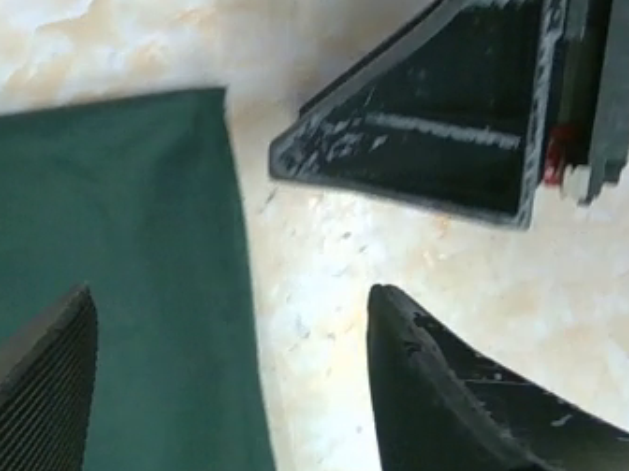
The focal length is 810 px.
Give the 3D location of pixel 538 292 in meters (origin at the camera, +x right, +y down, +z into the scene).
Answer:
(0.091, 0.023, 0.345)

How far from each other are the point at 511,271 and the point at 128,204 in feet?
0.520

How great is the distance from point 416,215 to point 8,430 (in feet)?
0.814

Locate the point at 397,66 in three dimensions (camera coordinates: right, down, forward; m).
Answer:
(0.023, -0.048, 0.229)

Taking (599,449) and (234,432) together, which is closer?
(599,449)

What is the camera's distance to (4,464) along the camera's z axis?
8.7 centimetres

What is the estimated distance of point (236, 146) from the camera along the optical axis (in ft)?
0.972

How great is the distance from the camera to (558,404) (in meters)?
0.096

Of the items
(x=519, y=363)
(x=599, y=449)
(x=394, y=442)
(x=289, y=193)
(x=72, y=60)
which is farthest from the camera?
(x=519, y=363)

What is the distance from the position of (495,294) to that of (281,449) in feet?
0.349

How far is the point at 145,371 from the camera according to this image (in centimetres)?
29.2

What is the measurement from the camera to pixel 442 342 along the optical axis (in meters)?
0.116

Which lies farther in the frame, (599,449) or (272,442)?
(272,442)

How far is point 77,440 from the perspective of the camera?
0.417 ft

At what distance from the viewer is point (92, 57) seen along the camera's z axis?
27.6cm

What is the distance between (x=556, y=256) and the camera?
346 mm

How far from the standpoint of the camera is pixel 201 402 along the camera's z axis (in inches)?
11.82

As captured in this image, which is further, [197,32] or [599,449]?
[197,32]

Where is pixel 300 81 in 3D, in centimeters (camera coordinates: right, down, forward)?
(-0.6, -5.8, 30.2)

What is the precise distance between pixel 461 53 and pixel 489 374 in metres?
0.138

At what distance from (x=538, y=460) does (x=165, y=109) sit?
23.2 centimetres

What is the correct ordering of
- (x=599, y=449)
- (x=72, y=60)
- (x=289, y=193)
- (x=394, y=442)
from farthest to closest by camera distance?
(x=289, y=193), (x=72, y=60), (x=394, y=442), (x=599, y=449)
